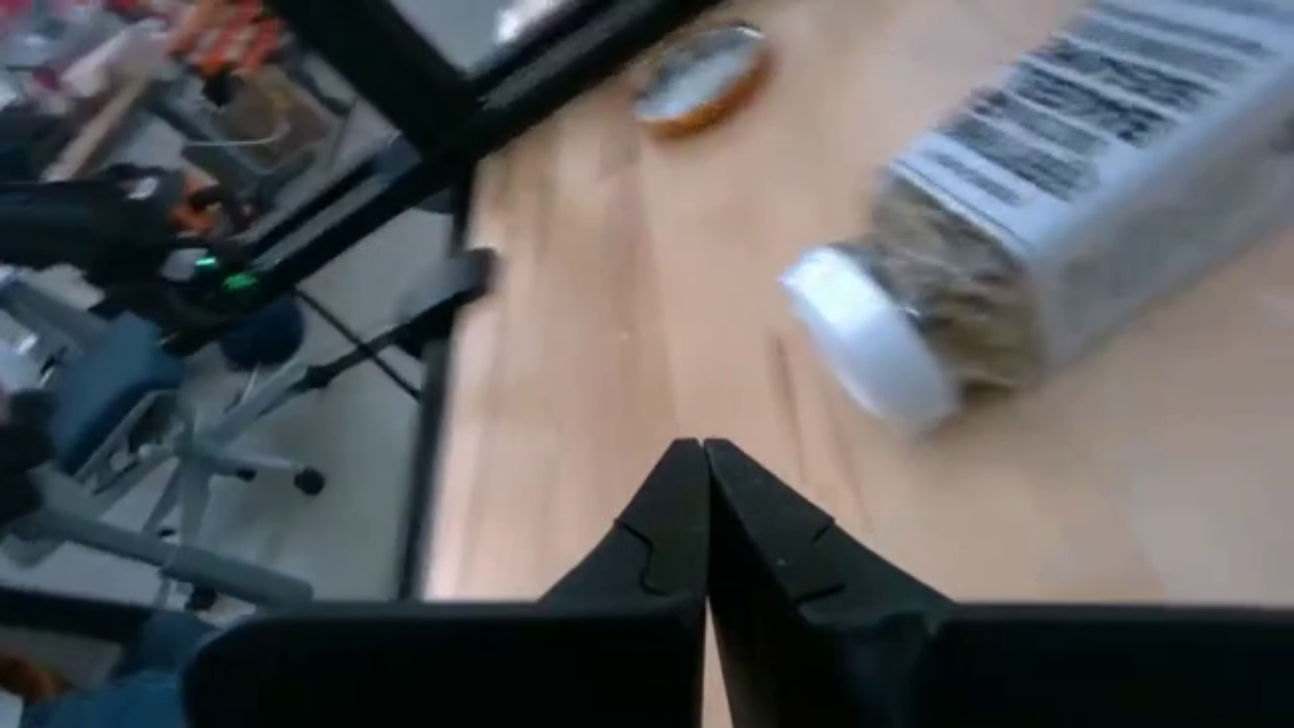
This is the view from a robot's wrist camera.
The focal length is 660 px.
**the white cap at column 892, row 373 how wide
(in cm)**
1.8cm

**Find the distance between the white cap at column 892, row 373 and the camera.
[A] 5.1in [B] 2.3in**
[A]

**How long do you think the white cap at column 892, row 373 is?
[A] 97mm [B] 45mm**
[B]

